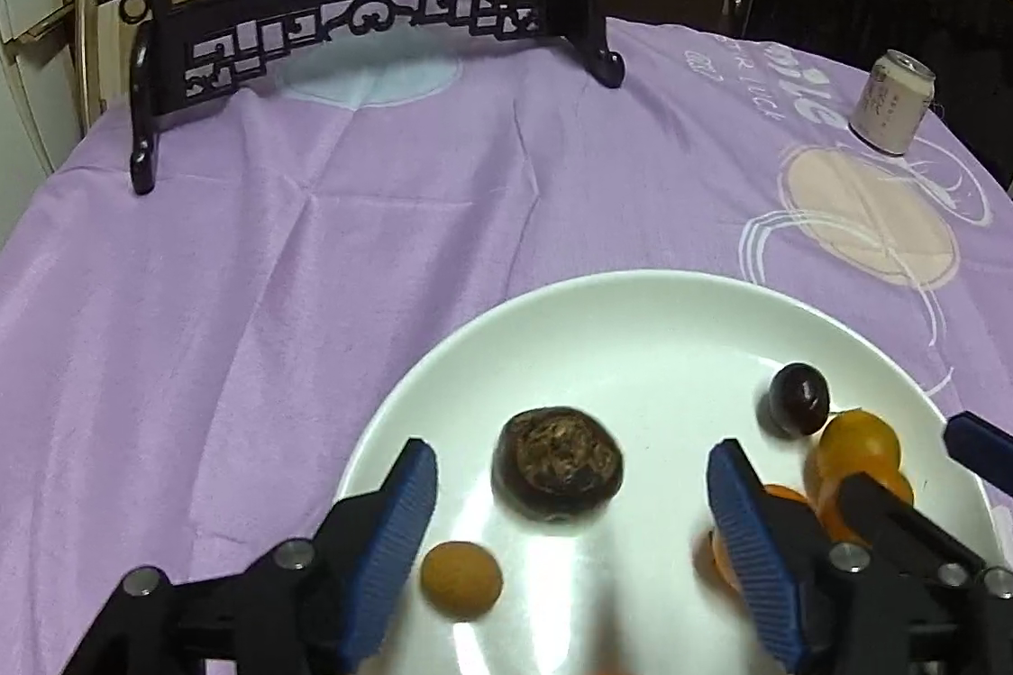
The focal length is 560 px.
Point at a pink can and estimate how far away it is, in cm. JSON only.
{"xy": [895, 99], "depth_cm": 41.3}
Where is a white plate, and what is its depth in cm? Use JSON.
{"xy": [643, 320], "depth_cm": 23.3}
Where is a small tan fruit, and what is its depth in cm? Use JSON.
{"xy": [462, 579], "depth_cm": 14.9}
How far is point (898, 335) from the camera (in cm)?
28.7
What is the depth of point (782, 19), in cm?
97.8
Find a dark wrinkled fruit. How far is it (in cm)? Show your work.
Position in the image: (559, 469)
Opposite edges: (492, 463), (623, 463)
Size in the image = 623 - 492 = 131 px
True size ≈ 4.4 cm
Depth = focal length * true size / size in the image = 560 * 4.4 / 131 = 18.8 cm
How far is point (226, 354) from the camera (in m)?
0.213
